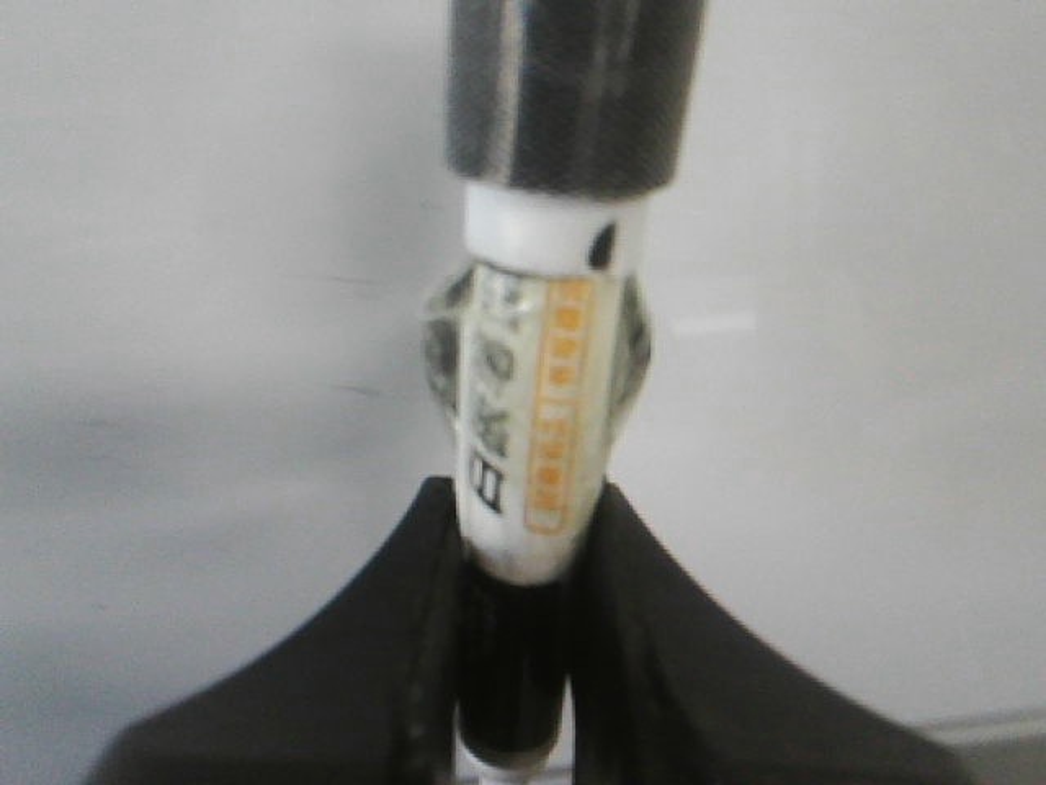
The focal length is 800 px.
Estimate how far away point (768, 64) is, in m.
0.127
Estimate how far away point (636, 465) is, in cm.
18.2
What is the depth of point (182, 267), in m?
0.138
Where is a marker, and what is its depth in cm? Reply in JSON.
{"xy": [567, 89], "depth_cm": 7.2}
